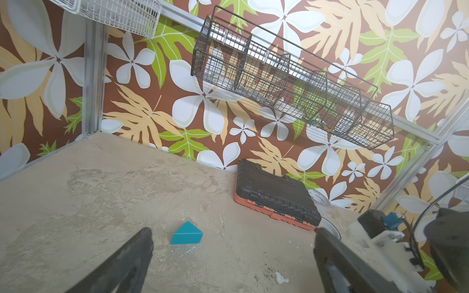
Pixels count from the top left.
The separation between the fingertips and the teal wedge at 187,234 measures 26.8 centimeters.
